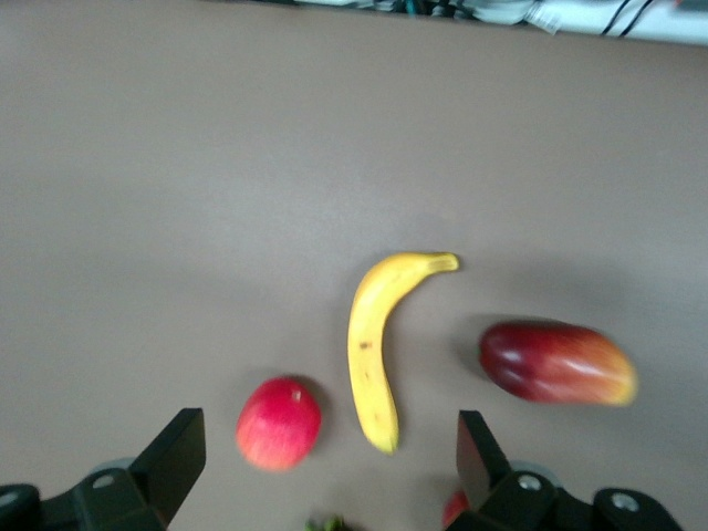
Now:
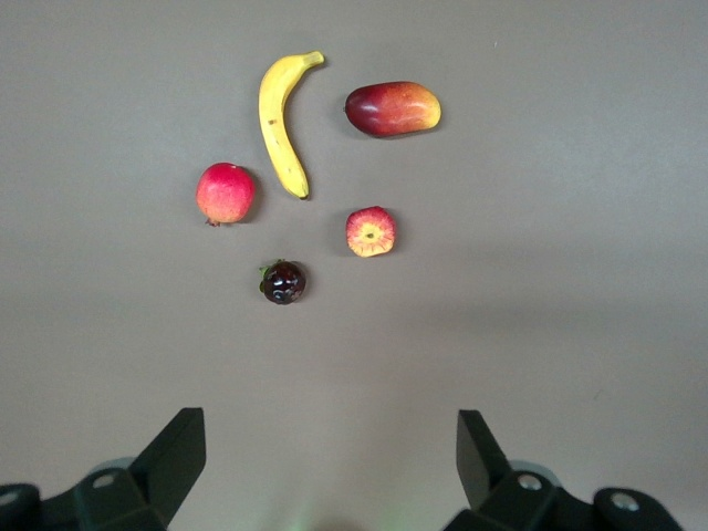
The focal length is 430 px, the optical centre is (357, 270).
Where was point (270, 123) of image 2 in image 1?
[362, 346]
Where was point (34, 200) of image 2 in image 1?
[48, 355]
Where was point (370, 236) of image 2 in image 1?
out of view
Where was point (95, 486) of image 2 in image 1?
on the gripper
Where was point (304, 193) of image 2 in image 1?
[392, 447]
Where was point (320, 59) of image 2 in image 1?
[452, 266]
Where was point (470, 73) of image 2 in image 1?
[689, 324]
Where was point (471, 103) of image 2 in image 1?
[683, 369]
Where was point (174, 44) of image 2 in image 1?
[255, 203]
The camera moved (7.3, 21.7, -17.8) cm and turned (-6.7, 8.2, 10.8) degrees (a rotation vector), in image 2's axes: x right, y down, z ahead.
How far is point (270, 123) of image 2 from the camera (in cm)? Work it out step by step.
Same point in image 1: (362, 346)
Lens distortion: small
Corrected for the turn = (362, 346) rotated by (6.7, -8.2, -10.8) degrees = (310, 299)
Disparity in y = 299 − 123 = 176 px
Pixels from centre = 299 − 270 = 29 px
Depth = (focal length × move down − pixels from centre × move ahead) ÷ disparity = (430 × 21.7 − 29 × (-17.8)) ÷ 176 = (9331 − (-516.2)) ÷ 176 = 9847.2 ÷ 176 = 56.0 cm
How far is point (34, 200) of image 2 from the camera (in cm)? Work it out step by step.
Same point in image 1: (48, 355)
Lens distortion: small
Corrected for the turn = (48, 355) rotated by (6.7, -8.2, -10.8) degrees = (-27, 378)
Disparity in y = 378 − 200 = 178 px
Pixels from centre = 378 − 270 = 108 px
Depth = (focal length × move down − pixels from centre × move ahead) ÷ disparity = (430 × 21.7 − 108 × (-17.8)) ÷ 178 = (9331 − (-1922.4)) ÷ 178 = 11253.4 ÷ 178 = 63.2 cm
